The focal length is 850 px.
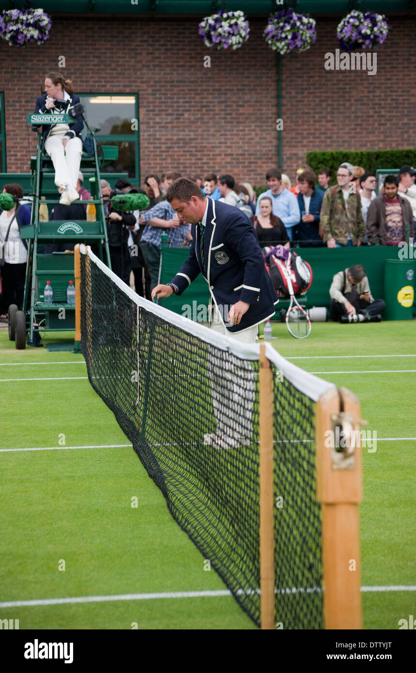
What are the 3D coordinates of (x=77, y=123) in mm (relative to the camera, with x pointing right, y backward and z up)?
(-1882, -12180, 3071)

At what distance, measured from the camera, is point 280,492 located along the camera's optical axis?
3922mm

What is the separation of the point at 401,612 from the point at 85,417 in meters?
4.56

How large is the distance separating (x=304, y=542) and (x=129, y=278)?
1087cm

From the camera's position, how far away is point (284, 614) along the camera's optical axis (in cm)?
360

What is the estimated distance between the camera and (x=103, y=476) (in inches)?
235

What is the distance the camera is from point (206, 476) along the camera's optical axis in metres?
5.38

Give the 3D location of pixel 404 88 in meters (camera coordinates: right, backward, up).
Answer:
(5.15, -22.23, 6.51)

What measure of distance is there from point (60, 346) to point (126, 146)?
11026 millimetres

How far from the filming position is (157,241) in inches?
564

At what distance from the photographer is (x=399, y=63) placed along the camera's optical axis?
22094 millimetres

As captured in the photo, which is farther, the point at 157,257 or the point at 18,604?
the point at 157,257

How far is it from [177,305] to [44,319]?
8.31 feet

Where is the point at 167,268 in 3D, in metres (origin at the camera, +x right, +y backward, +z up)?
(-0.69, -14.49, 1.16)

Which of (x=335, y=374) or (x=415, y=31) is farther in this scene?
(x=415, y=31)

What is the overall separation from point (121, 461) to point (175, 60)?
17.0 m

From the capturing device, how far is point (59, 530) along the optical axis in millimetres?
4867

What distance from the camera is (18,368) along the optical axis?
10578mm

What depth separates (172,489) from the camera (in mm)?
5492

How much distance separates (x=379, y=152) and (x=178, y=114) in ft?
17.0

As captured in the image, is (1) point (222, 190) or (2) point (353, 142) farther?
(2) point (353, 142)
